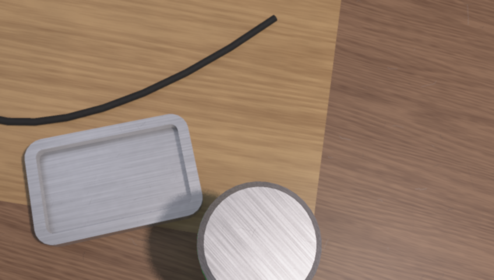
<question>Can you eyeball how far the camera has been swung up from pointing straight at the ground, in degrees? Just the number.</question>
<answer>15</answer>
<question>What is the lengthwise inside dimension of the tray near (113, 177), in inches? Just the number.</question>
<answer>4.3</answer>
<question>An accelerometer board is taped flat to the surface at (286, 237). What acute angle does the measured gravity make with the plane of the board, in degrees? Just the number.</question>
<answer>90</answer>
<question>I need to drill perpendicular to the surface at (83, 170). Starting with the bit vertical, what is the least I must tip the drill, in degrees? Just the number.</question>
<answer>0</answer>
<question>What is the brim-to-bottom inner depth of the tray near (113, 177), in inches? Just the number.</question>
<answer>0.4</answer>
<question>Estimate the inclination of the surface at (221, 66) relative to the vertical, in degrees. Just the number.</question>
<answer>90</answer>
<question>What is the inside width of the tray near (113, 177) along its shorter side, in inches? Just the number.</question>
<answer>2.5</answer>
